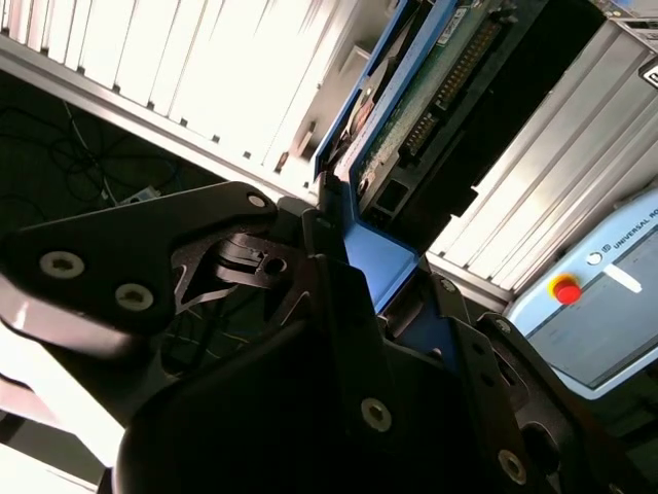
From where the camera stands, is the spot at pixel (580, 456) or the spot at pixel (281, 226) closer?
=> When the spot at pixel (580, 456) and the spot at pixel (281, 226) are compared by distance to the camera, the closer is the spot at pixel (580, 456).
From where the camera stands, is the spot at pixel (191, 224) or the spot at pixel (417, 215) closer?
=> When the spot at pixel (191, 224) and the spot at pixel (417, 215) are compared by distance to the camera, the closer is the spot at pixel (191, 224).
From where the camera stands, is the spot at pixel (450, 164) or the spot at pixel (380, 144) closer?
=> When the spot at pixel (450, 164) and the spot at pixel (380, 144) are compared by distance to the camera, the closer is the spot at pixel (450, 164).
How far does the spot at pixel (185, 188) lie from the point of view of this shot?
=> Measured from the camera, the spot at pixel (185, 188) is 140.2 cm away.
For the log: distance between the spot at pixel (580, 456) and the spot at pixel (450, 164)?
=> The real-world distance between the spot at pixel (580, 456) and the spot at pixel (450, 164) is approximately 7.9 cm.
